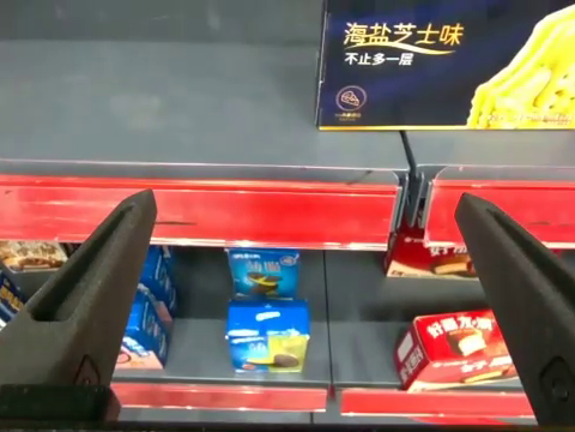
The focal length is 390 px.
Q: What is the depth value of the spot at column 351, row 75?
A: 21.5 cm.
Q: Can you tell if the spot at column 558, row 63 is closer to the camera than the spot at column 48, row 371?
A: No.
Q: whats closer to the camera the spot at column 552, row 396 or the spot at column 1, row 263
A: The spot at column 552, row 396.
